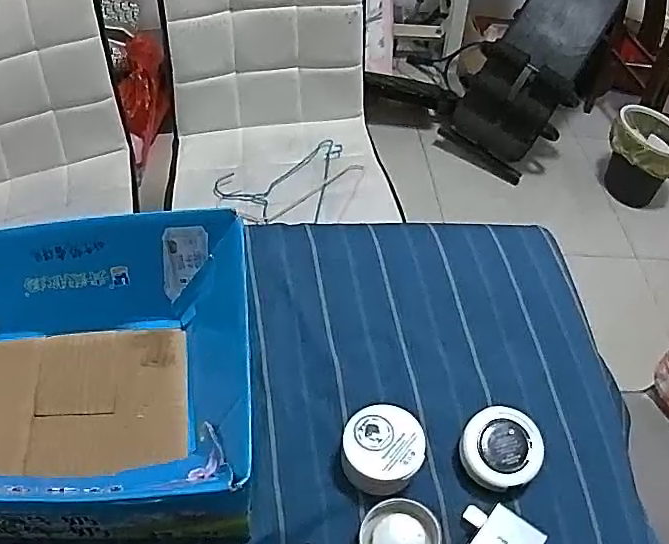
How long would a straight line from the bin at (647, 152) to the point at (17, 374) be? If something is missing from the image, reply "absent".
approx 172.4cm

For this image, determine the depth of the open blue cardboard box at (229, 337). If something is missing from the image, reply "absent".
I'd estimate 46.0cm.

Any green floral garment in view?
no

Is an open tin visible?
yes

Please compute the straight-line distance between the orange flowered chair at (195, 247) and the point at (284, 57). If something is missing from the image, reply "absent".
absent

